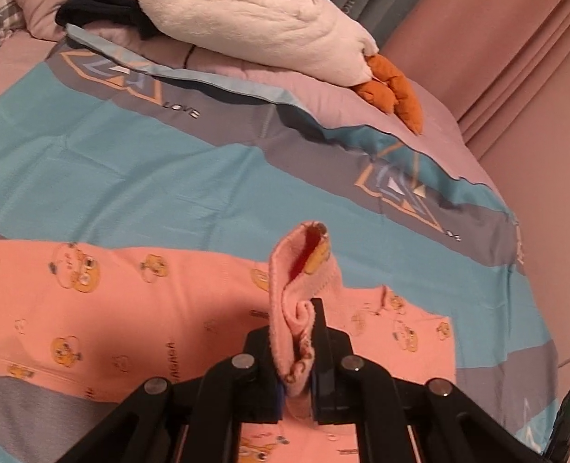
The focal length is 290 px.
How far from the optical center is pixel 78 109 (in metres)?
0.290

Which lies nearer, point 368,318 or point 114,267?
point 114,267

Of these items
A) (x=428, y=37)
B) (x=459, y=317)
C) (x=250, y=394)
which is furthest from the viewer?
(x=428, y=37)

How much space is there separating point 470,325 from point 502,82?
4.546ft

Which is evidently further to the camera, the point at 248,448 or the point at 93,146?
the point at 93,146

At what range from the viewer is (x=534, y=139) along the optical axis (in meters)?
1.043

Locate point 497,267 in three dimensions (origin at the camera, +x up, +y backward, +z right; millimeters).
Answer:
(-88, -556, 522)

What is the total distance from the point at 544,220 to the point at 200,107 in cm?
148.2

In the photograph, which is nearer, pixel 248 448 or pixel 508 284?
pixel 248 448

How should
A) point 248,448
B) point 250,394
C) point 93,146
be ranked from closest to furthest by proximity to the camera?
point 250,394, point 248,448, point 93,146

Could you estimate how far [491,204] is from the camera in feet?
2.024

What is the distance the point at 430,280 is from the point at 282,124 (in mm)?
357

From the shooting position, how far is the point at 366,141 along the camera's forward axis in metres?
0.519

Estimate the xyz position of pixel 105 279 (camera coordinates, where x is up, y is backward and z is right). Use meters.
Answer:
(-0.038, -0.198, -0.148)

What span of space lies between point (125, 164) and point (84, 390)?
0.238m

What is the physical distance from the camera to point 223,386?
6.5 centimetres

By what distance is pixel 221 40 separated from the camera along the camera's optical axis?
39.2 cm

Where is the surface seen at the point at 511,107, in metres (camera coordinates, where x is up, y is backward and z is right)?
(0.704, -1.092, 1.241)

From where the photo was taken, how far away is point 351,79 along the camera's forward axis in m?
0.576

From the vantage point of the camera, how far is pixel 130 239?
23.6cm

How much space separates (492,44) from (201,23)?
139.3cm

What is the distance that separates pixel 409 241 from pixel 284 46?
15.84 inches

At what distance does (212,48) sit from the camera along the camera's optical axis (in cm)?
41.9
